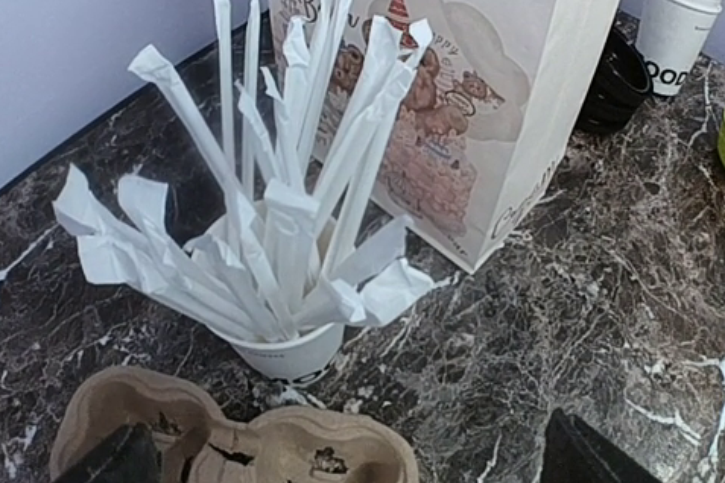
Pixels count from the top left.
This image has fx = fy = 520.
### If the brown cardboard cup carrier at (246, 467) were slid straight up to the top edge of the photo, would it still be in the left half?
yes

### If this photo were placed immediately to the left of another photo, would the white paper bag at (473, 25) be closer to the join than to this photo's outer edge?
yes

